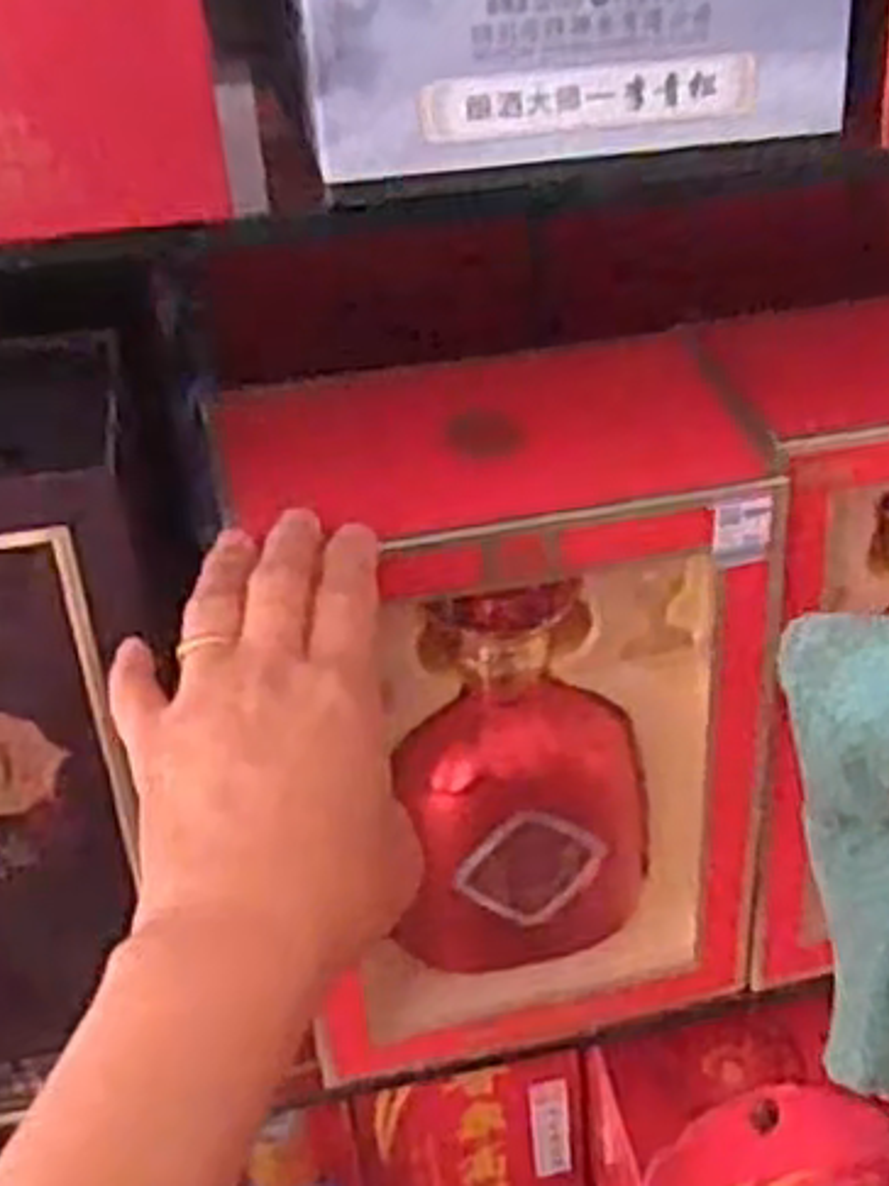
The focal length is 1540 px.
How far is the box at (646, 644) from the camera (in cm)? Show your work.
Opposite edges: (500, 354), (500, 1052)
True size ~ 26.6 cm
Apparent size = 1052 - 354 = 698 px
Distance = focal length * true size / apparent size = 1540 * 26.6 / 698 = 58.7 cm
